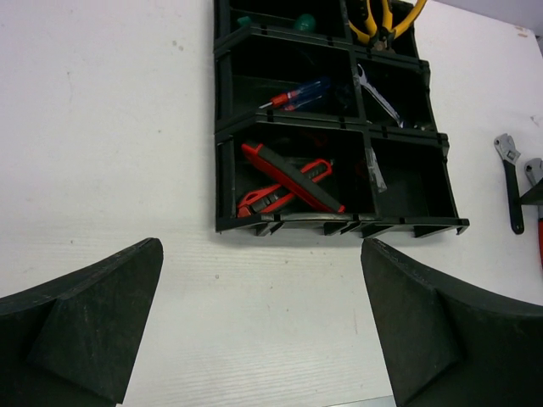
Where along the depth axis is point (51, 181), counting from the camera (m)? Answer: I'd estimate 0.344 meters.
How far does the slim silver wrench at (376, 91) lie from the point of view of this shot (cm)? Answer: Roughly 47.0 centimeters.
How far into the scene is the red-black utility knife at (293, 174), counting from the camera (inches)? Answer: Maybe 15.0 inches.
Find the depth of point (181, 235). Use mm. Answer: 371 millimeters, roughly.
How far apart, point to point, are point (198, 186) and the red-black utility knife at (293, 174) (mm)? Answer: roughly 113 millimeters
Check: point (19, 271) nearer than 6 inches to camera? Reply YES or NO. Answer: NO
